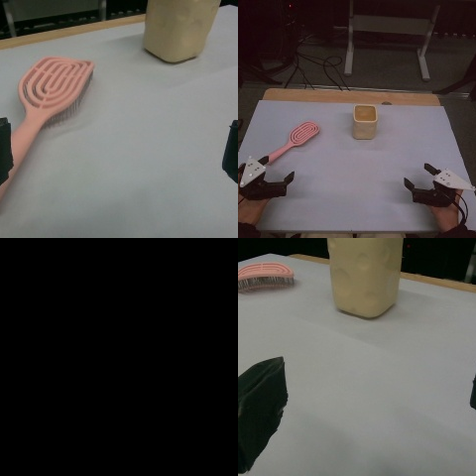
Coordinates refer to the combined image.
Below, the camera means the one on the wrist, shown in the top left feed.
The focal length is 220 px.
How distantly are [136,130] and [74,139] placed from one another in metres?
0.068

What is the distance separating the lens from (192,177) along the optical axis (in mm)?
200

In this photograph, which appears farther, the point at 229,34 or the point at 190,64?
the point at 229,34

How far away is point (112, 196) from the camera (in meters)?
0.179

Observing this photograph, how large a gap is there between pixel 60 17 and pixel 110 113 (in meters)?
1.729

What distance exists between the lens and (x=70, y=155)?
20.6 centimetres

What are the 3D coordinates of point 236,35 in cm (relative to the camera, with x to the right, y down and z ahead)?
(23.9, -17.2, 46.6)

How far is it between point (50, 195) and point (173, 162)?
0.118m

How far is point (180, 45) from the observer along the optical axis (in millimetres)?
330

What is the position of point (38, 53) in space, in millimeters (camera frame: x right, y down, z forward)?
(-139, -113, 357)

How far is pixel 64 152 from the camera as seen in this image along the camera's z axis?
8.19 inches

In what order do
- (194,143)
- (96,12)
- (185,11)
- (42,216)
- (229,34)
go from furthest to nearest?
(96,12), (229,34), (185,11), (194,143), (42,216)

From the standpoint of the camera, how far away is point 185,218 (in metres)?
0.172

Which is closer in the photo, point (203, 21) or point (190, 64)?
point (203, 21)

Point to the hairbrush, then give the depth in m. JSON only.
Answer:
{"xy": [53, 86], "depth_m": 0.240}

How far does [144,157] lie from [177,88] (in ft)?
0.436

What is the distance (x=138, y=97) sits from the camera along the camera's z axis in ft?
0.929

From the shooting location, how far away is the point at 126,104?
10.66 inches
